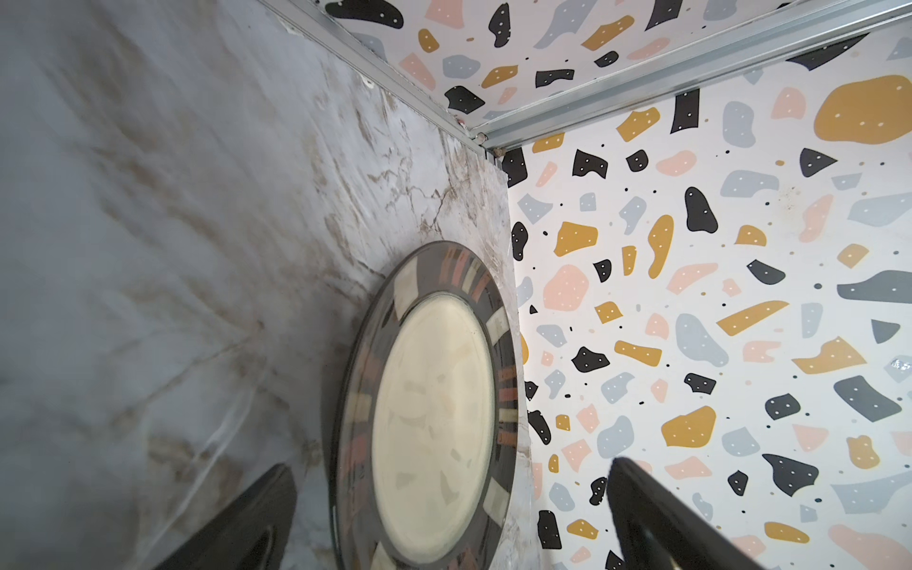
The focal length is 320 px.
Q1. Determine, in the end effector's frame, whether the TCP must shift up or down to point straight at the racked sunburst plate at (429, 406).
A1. Down

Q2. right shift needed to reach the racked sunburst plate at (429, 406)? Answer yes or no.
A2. No

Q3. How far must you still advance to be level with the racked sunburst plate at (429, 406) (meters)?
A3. 0.100 meters

